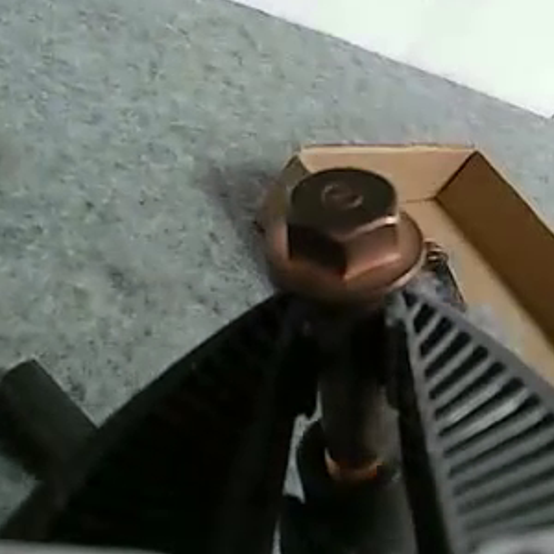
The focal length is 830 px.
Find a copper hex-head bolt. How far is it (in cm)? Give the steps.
Location: (342, 244)
Endpoints: (345, 168), (345, 301)
Apparent size = 301 - 168 = 133 px
True size ~ 1.7 cm
Distance from the camera = focal length * true size / apparent size = 830 * 1.7 / 133 = 10.6 cm
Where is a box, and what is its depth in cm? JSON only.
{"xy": [527, 287], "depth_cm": 44.9}
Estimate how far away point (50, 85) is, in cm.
35.2
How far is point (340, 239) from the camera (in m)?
0.099
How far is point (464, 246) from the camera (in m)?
0.459
